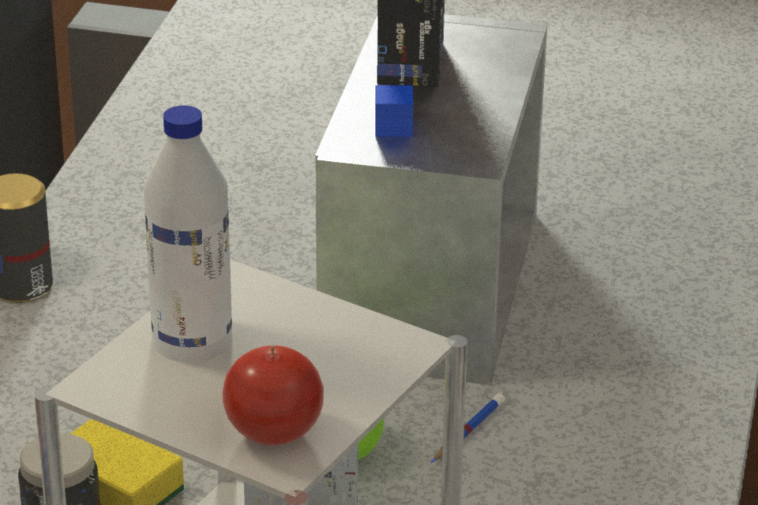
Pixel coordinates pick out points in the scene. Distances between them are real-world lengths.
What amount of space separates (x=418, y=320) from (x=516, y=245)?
0.246 meters

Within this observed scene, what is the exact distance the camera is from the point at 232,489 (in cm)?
205.6

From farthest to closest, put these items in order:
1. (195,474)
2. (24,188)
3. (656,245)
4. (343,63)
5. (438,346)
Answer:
(343,63) > (656,245) > (24,188) > (195,474) > (438,346)

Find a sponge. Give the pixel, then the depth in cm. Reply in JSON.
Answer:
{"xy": [132, 467], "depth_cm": 203.0}

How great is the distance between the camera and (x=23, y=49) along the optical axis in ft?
10.388

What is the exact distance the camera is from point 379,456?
6.917 ft

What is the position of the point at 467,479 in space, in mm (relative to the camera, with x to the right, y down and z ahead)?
(82, 212, 2081)

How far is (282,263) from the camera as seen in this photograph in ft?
7.819

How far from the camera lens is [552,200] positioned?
8.190 ft

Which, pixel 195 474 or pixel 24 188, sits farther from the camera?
pixel 24 188

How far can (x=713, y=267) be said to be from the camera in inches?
93.97

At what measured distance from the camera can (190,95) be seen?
8.823 feet

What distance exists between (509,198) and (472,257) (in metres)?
0.327

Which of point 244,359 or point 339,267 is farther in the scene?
point 339,267

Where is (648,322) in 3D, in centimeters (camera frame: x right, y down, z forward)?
(27.8, 7.2, 229.9)

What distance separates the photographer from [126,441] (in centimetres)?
206.2

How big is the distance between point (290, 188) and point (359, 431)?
0.814 meters

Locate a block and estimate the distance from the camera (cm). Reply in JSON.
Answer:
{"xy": [393, 110], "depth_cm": 212.6}

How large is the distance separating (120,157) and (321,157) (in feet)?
1.709
